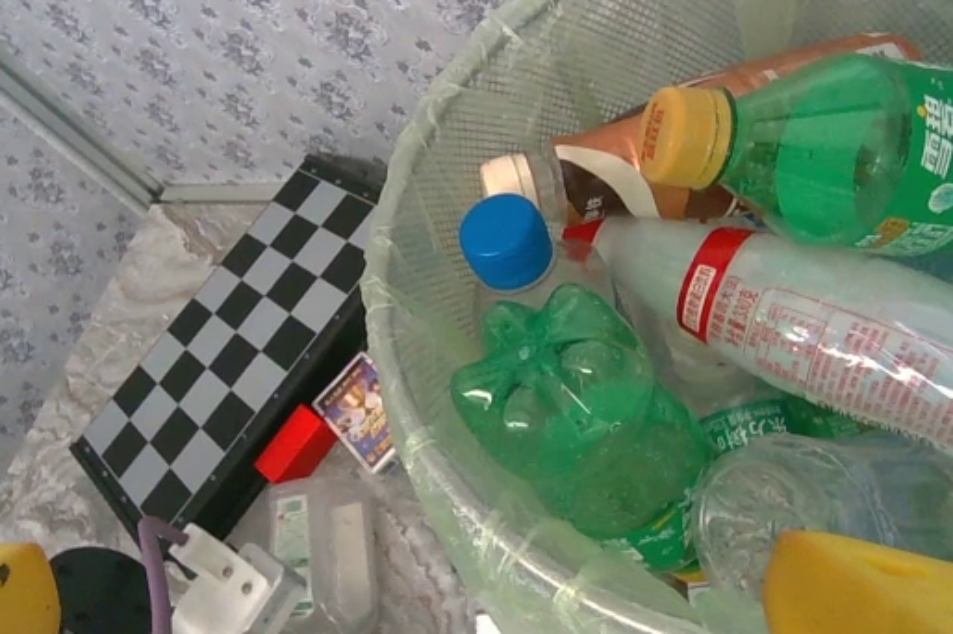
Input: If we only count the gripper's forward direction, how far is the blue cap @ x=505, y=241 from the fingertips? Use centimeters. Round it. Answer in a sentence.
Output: Along the tool axis, the blue cap @ x=505, y=241 sits beyond the tool tip by 16 centimeters.
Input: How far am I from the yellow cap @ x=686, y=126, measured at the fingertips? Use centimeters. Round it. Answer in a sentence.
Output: The straight-line distance between the gripper tips and the yellow cap @ x=686, y=126 is 17 centimeters.
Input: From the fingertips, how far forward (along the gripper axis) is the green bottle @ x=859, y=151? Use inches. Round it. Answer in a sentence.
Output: To be level with the green bottle @ x=859, y=151, the gripper must still advance 5 inches.
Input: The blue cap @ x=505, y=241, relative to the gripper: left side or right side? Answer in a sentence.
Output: The blue cap @ x=505, y=241 is positioned to the gripper's right.
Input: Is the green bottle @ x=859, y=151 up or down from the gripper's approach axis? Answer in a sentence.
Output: For pointing at the green bottle @ x=859, y=151, the required vertical shift in the gripper's frame is up.
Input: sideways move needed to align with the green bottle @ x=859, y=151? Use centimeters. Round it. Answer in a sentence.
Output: The off-center distance of the green bottle @ x=859, y=151 from the gripper centerline is 13 centimeters to the right.
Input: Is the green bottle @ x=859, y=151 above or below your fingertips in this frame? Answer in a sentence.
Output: In the frame, the green bottle @ x=859, y=151 is above the fingertips.
